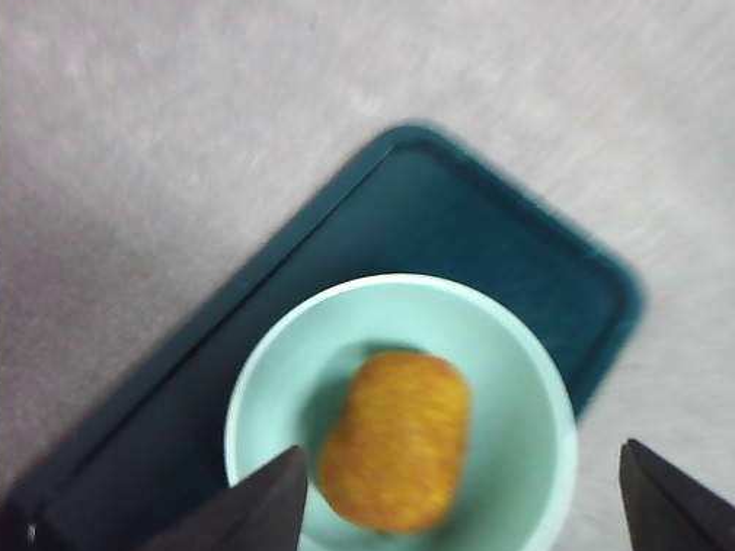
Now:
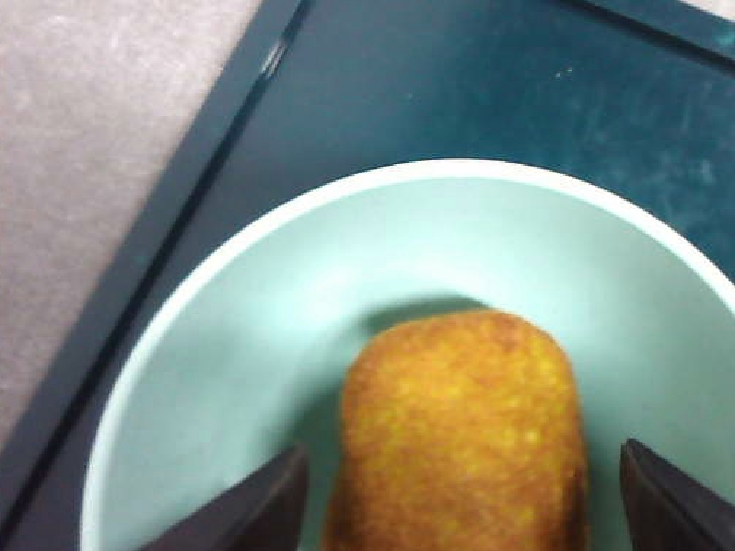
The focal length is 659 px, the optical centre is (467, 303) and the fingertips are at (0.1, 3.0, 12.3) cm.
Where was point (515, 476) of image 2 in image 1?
[432, 431]
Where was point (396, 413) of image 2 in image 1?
[381, 389]
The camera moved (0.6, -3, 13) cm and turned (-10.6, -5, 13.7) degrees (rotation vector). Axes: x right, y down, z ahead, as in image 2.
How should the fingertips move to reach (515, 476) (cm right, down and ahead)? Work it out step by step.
Same point in image 1: (432, 431)
Lens distortion: small
Corrected for the turn = (432, 431) rotated by (10.6, 5, -13.7) degrees = (506, 306)
Disparity in y = 306 - 476 = -170 px
Pixels from centre = 306 - 303 = 3 px
Depth = (focal length · move down - pixels from centre · move ahead) / disparity = (659 · (-3) - 3 · 13) / (-170) = (-1977 - 39) / (-170) = -2016 / (-170) = 11.9 cm
Right of the camera = (x - centre x) · depth / focal length = (515 - 467) · 11.9 / 659 = 0.9 cm
Down from the camera = (y - centre y) · depth / focal length = (476 - 303) · 11.9 / 659 = 3.1 cm
Offset = (right, down, depth) - fingertips = (0.9, 3.1, 11.9) - (0.1, 3.0, 12.3) = (0.8, 0.1, -0.4) cm
Between the fingers? yes
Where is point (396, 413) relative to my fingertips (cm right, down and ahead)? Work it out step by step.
Same point in image 1: (381, 389)
Lens distortion: small
Corrected for the turn = (381, 389) rotated by (10.6, 5, -13.7) degrees = (447, 278)
Disparity in y = 278 - 413 = -135 px
Pixels from centre = 278 - 303 = -25 px
Depth = (focal length · move down - pixels from centre · move ahead) / disparity = (659 · (-3) - (-25) · 13) / (-135) = (-1977 - (-325)) / (-135) = -1652 / (-135) = 12.2 cm
Right of the camera = (x - centre x) · depth / focal length = (396 - 467) · 12.2 / 659 = -1.3 cm
Down from the camera = (y - centre y) · depth / focal length = (413 - 303) · 12.2 / 659 = 2.0 cm
Offset = (right, down, depth) - fingertips = (-1.3, 2.0, 12.2) - (0.1, 3.0, 12.3) = (-1.4, -1.0, -0.1) cm
Between the fingers? yes
